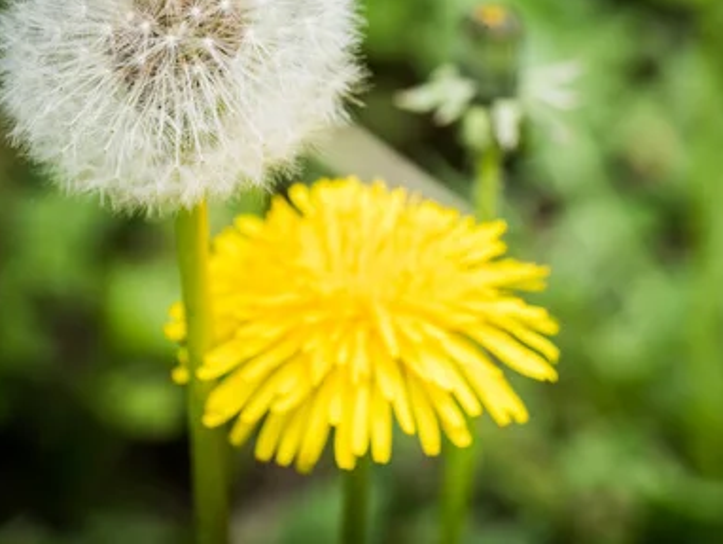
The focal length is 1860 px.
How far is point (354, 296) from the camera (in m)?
0.215
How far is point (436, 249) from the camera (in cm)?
22.2
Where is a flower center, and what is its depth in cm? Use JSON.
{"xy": [176, 35], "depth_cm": 20.2}
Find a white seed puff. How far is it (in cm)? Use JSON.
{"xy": [175, 40], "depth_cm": 20.2}
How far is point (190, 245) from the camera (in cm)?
20.4
